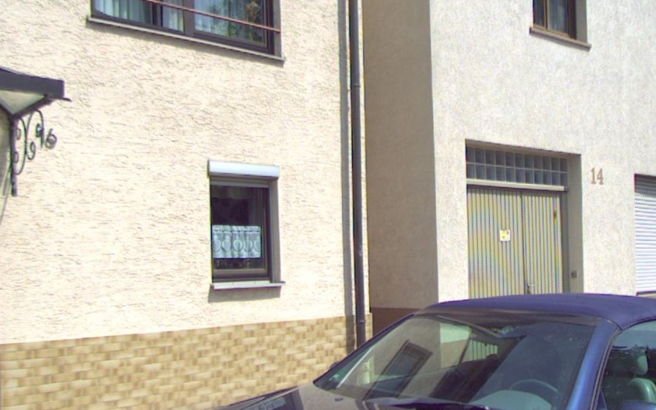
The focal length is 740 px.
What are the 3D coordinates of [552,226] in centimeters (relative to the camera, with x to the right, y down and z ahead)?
(319, 30, 1049)

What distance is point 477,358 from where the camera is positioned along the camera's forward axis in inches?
183

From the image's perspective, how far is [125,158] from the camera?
629 centimetres

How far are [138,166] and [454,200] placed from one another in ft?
13.3

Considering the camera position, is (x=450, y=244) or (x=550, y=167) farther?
(x=550, y=167)

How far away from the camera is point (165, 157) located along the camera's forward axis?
650cm

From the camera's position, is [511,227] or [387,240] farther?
[511,227]

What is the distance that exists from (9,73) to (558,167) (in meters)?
7.52

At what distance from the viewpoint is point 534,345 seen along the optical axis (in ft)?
13.8

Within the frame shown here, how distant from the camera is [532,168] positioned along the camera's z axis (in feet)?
33.5

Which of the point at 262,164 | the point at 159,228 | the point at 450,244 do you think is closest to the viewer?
the point at 159,228

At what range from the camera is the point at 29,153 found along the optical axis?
5763mm

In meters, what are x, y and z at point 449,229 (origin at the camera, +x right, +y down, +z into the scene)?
(1.45, 0.28, 8.80)

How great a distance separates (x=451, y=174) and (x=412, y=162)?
48 cm

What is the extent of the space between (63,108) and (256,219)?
7.37 ft

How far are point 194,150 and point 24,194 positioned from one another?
1556 millimetres

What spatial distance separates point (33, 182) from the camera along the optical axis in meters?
5.76

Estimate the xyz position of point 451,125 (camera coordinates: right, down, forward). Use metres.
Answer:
(1.47, -0.90, 8.93)

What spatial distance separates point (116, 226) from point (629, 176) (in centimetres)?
822

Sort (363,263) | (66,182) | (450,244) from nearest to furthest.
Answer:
(66,182) → (450,244) → (363,263)

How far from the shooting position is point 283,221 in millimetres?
7313

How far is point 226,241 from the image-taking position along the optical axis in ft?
23.1

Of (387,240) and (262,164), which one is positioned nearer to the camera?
(262,164)
